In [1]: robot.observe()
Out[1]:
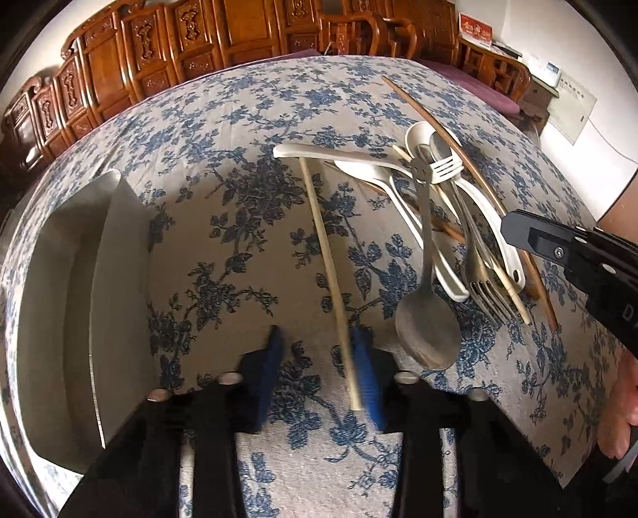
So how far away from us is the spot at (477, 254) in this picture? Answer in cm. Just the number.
14.7

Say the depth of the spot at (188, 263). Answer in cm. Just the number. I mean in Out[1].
15.0

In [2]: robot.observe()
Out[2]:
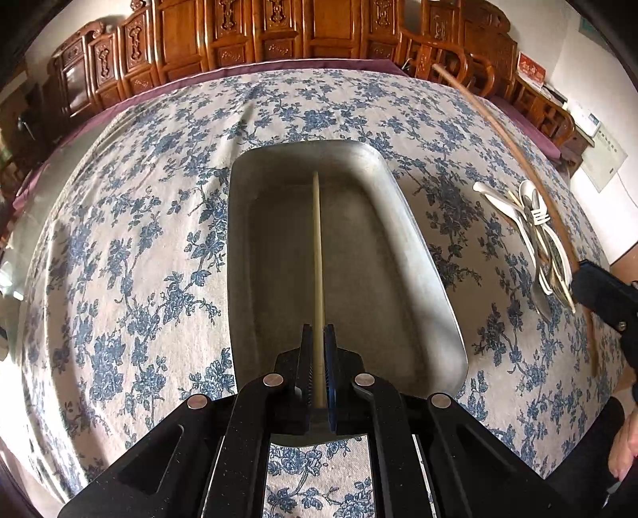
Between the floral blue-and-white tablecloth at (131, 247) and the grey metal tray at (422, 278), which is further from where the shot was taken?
floral blue-and-white tablecloth

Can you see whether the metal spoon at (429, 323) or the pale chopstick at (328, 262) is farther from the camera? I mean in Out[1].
pale chopstick

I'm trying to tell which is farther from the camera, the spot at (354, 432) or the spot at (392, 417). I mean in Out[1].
spot at (354, 432)

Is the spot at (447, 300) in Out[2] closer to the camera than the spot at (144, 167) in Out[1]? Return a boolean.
true

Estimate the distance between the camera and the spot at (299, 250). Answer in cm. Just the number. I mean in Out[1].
15.3

